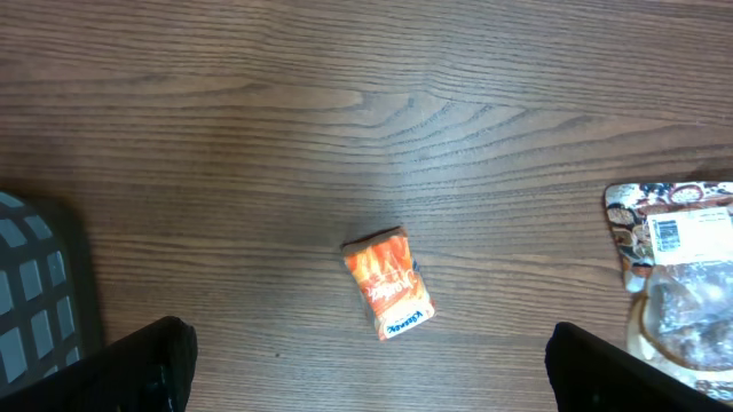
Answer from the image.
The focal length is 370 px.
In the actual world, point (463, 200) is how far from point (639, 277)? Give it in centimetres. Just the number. 17.7
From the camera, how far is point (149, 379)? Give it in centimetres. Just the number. 8.0
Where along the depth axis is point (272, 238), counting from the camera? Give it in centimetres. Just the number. 29.9
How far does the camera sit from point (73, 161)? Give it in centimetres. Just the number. 28.0
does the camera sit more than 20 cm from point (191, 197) yes
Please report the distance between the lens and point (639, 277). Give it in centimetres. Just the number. 32.5
